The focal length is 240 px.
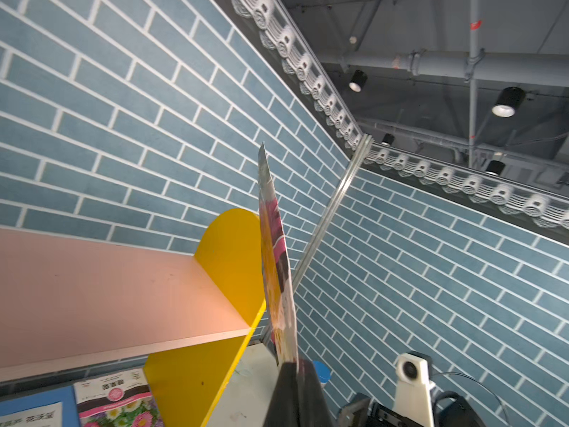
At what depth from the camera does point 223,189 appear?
2.124ft

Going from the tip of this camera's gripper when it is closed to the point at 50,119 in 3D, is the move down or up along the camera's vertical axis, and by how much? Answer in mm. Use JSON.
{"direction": "up", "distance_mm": 193}

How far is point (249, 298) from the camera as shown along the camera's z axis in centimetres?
36.6

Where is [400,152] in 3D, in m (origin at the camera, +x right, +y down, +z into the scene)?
(0.426, -0.206, 0.867)

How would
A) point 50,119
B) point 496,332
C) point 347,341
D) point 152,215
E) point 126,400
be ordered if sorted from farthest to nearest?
point 347,341, point 496,332, point 152,215, point 126,400, point 50,119

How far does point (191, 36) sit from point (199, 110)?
0.390ft

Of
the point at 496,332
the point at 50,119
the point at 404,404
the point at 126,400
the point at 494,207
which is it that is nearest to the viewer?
the point at 404,404

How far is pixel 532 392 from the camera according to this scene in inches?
21.26

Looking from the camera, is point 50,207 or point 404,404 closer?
point 404,404

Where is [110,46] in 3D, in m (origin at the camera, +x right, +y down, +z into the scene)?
(-0.275, -0.248, 0.412)

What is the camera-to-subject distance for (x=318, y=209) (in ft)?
3.170

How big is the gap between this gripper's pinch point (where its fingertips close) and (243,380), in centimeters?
85.5

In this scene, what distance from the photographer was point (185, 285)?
0.368 m

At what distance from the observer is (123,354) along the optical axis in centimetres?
22.6

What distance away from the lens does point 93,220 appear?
0.486m

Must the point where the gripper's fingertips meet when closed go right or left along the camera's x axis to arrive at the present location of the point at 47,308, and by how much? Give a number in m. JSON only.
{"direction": "left", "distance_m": 0.224}

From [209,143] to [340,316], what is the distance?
719 millimetres

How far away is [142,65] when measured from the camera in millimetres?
447

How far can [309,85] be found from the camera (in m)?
0.679

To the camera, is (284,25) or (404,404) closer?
(404,404)

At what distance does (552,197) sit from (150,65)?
0.974 m

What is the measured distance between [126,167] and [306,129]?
1.587 ft

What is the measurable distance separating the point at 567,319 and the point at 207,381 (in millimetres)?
832

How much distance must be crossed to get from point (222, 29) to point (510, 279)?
35.73 inches

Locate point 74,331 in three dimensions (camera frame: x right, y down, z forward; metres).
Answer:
(-0.188, 0.099, 0.217)

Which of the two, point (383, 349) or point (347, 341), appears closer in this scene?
point (383, 349)

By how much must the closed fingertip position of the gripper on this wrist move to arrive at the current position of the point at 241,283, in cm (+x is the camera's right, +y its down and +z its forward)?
(-7.4, 5.1, 29.1)
